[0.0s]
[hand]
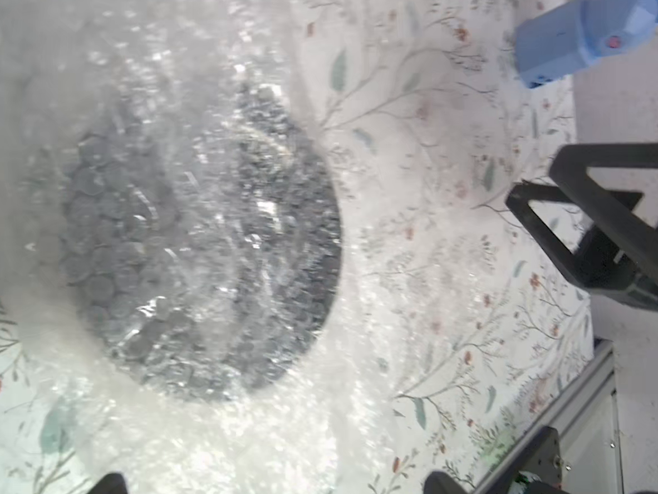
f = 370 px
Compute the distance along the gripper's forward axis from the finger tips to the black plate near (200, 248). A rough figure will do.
11 centimetres
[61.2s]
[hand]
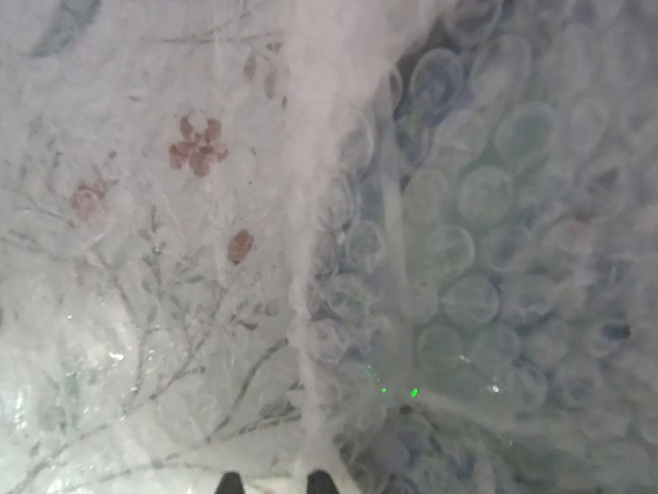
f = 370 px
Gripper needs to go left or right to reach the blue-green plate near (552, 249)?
Right
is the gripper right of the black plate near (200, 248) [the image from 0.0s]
Yep
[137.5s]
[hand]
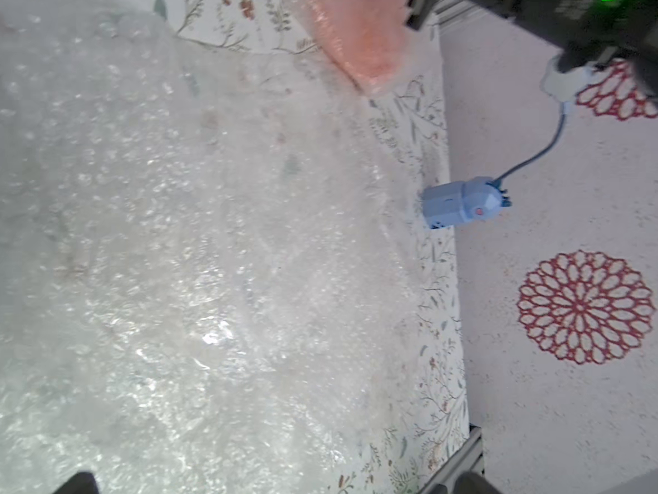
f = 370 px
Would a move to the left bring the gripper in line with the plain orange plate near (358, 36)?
Nope
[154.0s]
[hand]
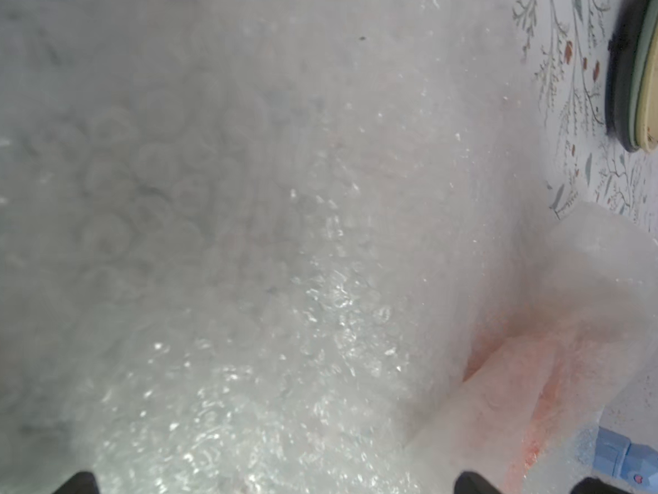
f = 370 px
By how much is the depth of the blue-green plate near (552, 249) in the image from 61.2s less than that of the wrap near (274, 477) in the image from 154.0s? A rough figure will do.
6 centimetres
